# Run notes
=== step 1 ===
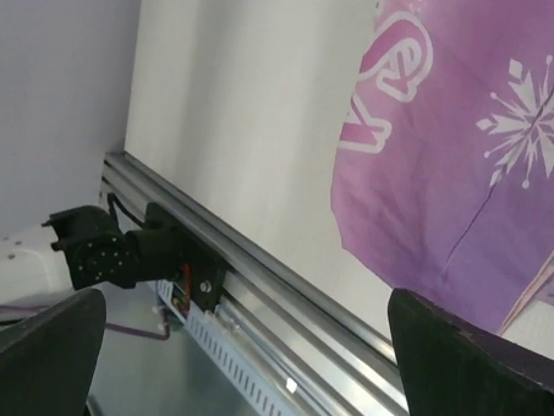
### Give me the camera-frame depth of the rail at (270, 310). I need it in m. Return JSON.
{"value_m": 0.457}

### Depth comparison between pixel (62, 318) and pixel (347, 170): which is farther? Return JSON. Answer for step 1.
{"value": "pixel (347, 170)"}

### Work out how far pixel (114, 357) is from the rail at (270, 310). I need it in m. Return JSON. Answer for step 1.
{"value_m": 0.459}

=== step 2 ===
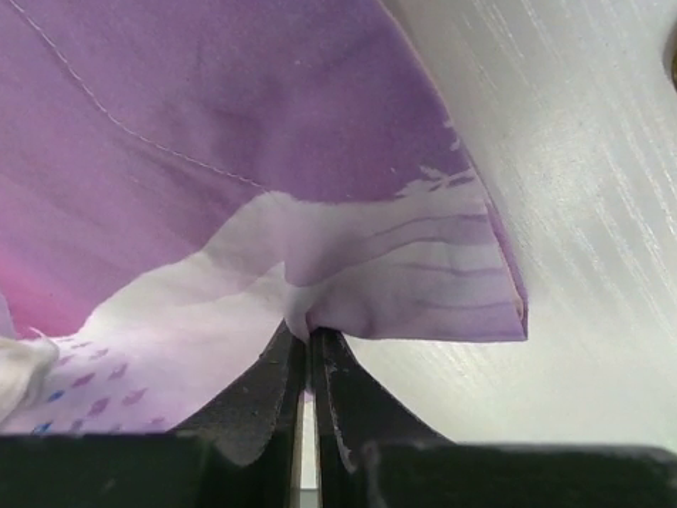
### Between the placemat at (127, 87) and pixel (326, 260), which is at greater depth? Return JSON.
{"value": "pixel (326, 260)"}

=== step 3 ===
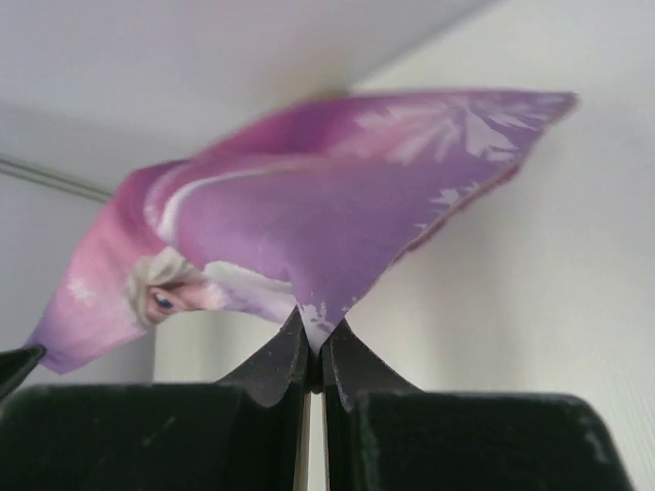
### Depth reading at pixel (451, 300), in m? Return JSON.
{"value_m": 0.492}

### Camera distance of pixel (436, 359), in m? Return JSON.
{"value_m": 0.489}

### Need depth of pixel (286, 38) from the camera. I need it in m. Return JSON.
{"value_m": 0.590}

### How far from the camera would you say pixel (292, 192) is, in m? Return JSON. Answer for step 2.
{"value_m": 0.106}

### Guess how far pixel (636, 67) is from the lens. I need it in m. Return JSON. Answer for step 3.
{"value_m": 0.425}

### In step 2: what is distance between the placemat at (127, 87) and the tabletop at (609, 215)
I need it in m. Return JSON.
{"value_m": 0.086}

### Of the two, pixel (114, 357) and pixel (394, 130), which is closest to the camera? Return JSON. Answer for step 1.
{"value": "pixel (394, 130)"}

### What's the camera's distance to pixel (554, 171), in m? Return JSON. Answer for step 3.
{"value_m": 0.453}

